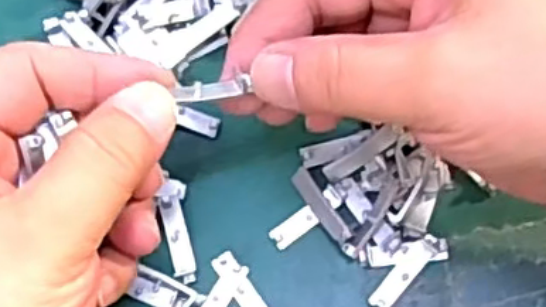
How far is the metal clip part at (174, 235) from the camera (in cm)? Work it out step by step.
Edges: (167, 174), (183, 283)
True size: about 3.6 cm
Size in pixels = sqrt((183 - 167)^2 + (283 - 174)^2) = 110 px
Focal length: about 840 px
Distance from the camera = focal length * true size / size in pixels = 840 * 3.6 / 110 = 27.5 cm
